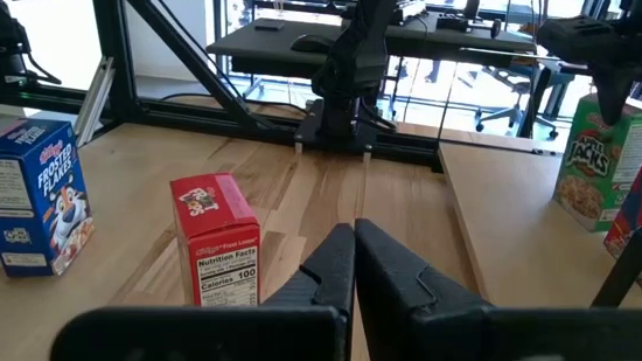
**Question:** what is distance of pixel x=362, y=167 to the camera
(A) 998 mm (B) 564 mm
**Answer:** B

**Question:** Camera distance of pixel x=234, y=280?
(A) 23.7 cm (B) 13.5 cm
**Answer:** A

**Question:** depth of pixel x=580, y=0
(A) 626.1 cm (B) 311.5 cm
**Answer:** B

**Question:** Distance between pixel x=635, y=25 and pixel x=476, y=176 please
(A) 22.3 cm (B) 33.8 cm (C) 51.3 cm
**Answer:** A

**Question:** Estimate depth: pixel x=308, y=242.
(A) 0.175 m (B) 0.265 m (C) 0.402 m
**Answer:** C

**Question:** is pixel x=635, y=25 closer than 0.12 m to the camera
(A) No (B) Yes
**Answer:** A

